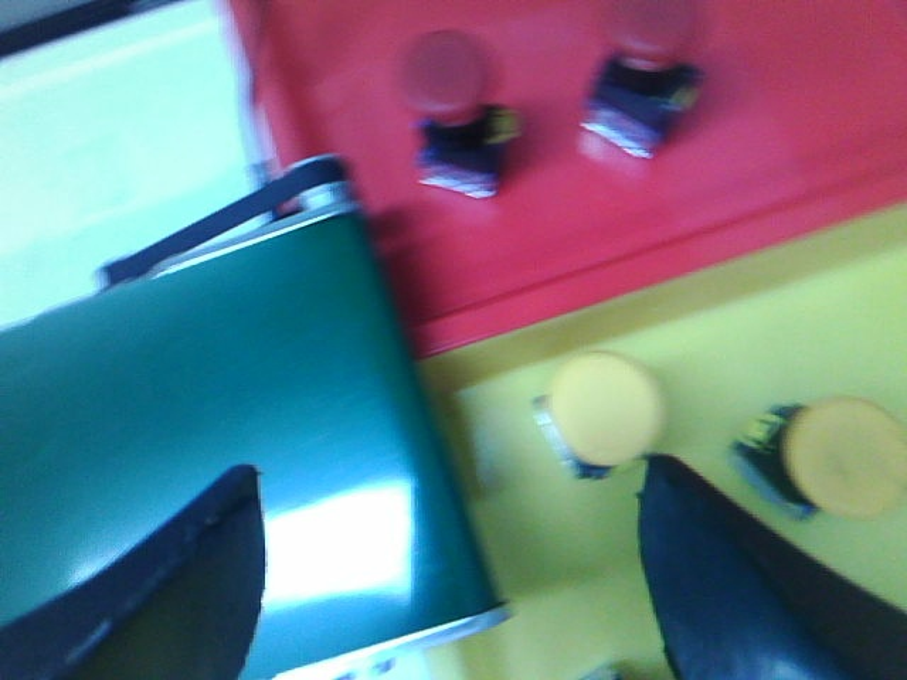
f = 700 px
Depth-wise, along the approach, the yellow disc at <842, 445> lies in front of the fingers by 9.8 cm.
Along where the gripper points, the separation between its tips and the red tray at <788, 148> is 23.9 cm.
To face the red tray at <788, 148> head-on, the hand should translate 15.4 cm to the right and 3.2 cm up.
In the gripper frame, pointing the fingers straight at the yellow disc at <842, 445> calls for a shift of 12.1 cm to the right and 4.4 cm down.
